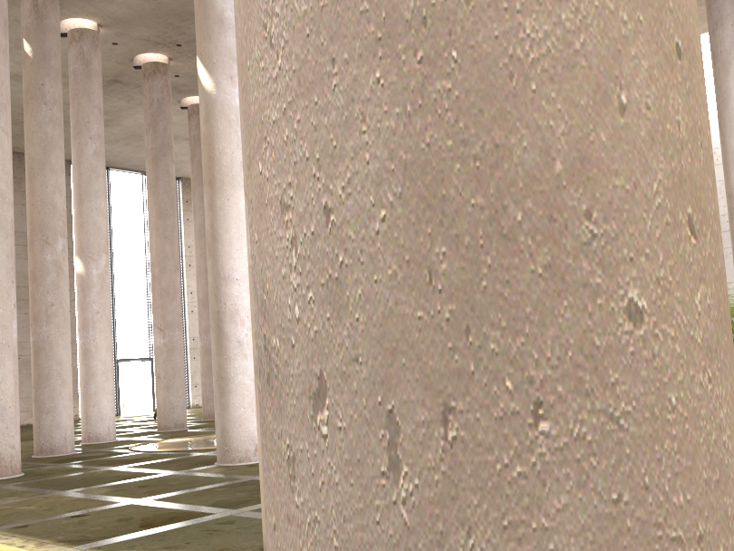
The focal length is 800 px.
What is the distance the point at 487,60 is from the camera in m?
1.05

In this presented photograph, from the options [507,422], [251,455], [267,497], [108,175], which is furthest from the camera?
[108,175]

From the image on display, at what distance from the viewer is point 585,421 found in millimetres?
1008

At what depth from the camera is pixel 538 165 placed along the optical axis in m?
1.04

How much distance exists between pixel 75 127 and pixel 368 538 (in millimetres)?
20764

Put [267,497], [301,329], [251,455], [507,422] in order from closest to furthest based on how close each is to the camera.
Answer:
[507,422] → [301,329] → [267,497] → [251,455]

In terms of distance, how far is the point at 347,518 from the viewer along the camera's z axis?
3.52ft

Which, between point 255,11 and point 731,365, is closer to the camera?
point 731,365

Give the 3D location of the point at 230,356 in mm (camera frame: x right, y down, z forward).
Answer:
(-2194, 1307, 12945)

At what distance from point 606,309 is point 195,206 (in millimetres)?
25990

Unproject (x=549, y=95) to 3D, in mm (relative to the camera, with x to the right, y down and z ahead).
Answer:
(239, -235, 1052)

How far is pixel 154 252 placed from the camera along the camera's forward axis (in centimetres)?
2225

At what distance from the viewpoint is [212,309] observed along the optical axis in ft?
43.2

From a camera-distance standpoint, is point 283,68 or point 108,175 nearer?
point 283,68

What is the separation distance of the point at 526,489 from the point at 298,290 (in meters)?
0.42

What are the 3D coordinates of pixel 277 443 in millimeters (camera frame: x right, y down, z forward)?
(-134, 253, 1206)

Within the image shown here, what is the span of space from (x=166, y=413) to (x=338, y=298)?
2164cm

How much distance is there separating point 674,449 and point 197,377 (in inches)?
1433

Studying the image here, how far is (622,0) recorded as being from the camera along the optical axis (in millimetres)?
1102

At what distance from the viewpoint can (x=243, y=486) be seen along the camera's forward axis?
10.4 meters

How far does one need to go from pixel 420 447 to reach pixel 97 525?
814 centimetres

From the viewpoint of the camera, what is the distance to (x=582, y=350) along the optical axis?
102cm

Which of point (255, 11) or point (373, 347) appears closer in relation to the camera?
point (373, 347)
